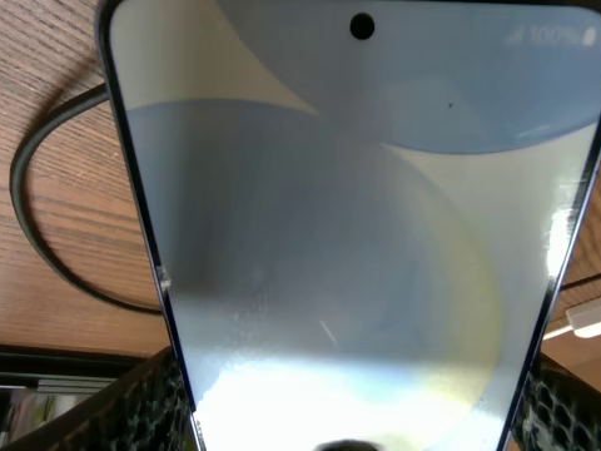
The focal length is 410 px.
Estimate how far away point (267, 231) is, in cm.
7.2
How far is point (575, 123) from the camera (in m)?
0.06
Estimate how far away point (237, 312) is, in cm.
8.0
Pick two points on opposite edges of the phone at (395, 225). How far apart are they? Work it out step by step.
Actual size ≈ 7.6 cm
Edge pixels: (143, 225), (577, 225)
Size in the image = 577 - 143 = 434 px
